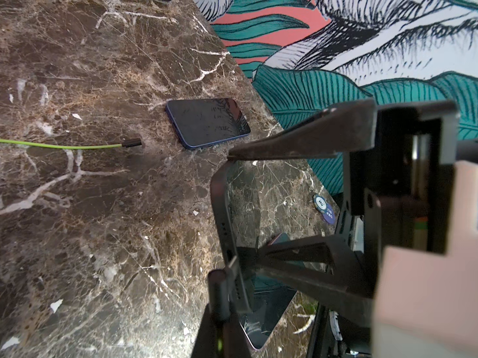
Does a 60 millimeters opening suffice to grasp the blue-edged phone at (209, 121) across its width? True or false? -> False.
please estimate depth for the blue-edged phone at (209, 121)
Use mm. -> About 335 millimeters.
